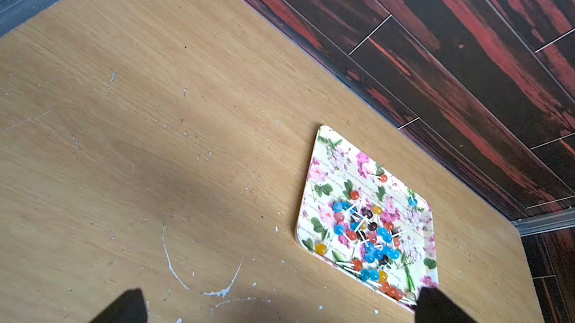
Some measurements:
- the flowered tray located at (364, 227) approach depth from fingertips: 28.3 centimetres
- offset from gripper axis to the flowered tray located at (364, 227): right: 14.2 centimetres / down: 22.6 centimetres
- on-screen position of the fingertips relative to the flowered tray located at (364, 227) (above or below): below
